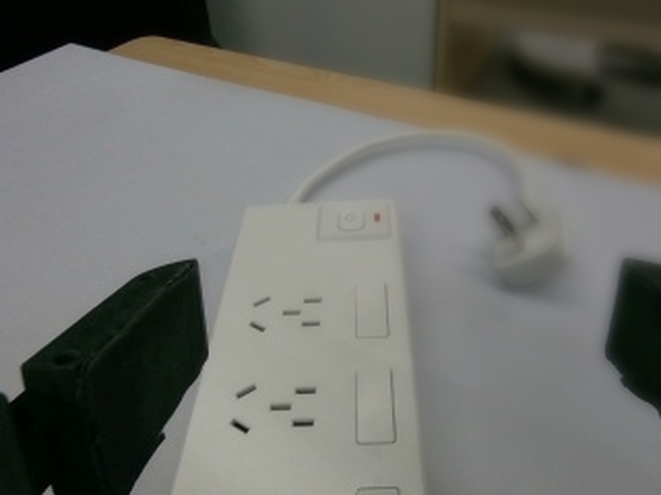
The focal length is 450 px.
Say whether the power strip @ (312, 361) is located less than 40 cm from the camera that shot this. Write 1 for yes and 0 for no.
1
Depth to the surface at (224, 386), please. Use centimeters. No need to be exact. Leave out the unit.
18
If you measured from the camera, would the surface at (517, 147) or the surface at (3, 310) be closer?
surface at (3, 310)
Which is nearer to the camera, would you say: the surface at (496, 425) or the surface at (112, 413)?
surface at (112, 413)
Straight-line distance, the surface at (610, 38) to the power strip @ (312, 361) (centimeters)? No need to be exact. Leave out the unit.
132
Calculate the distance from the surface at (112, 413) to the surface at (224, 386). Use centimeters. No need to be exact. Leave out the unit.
12
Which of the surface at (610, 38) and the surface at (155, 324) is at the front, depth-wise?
surface at (155, 324)
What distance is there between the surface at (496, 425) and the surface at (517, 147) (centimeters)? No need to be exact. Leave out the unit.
24
